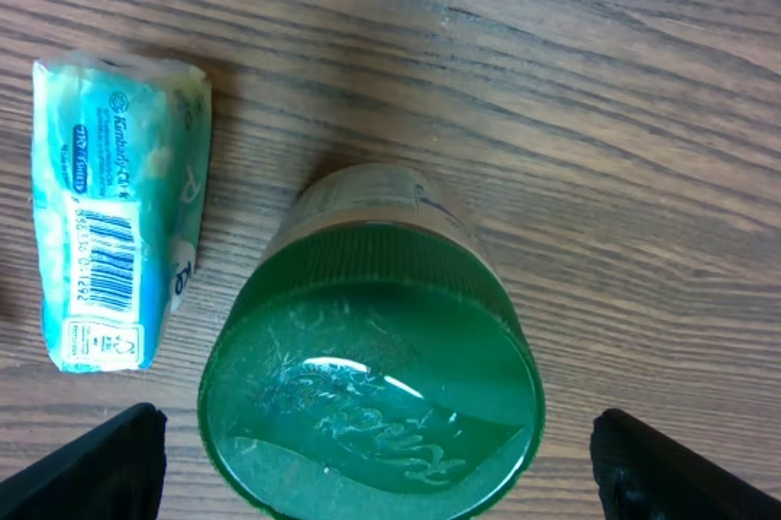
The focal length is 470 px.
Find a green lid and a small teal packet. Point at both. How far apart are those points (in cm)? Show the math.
Green lid: at (371, 393), depth ≈ 8.5 cm
Small teal packet: at (123, 103), depth ≈ 9.7 cm
Gap across the image ≈ 7.7 cm
Depth gap = 9.7 − 8.5 = 1.2 cm
Total distance = √(gap across the image² + depth gap²) = √(7.7² + 1.2²) = 7.8 cm
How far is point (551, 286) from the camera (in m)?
0.172
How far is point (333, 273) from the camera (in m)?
0.078
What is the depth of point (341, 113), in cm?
14.6
